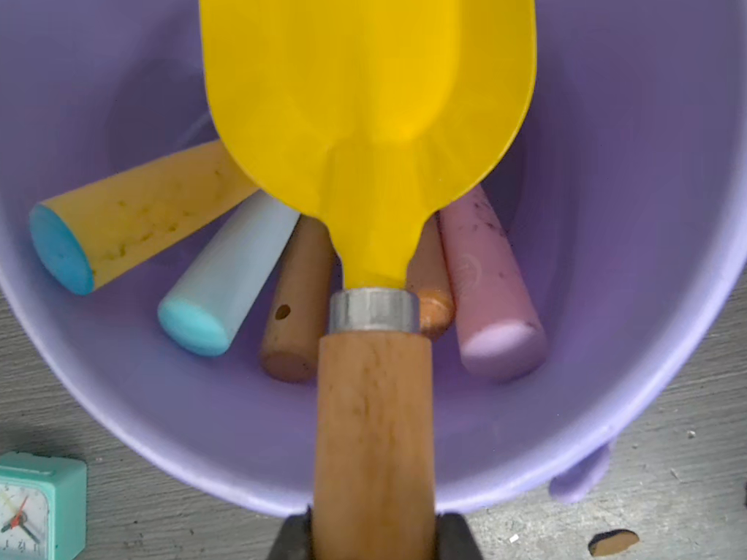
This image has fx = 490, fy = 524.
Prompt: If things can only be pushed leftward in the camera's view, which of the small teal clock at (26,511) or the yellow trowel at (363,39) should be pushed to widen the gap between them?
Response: the small teal clock

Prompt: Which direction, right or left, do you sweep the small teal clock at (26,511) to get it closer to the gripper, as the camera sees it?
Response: right

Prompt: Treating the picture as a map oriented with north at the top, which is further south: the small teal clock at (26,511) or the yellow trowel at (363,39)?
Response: the small teal clock

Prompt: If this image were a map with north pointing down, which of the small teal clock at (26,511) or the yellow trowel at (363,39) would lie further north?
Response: the small teal clock

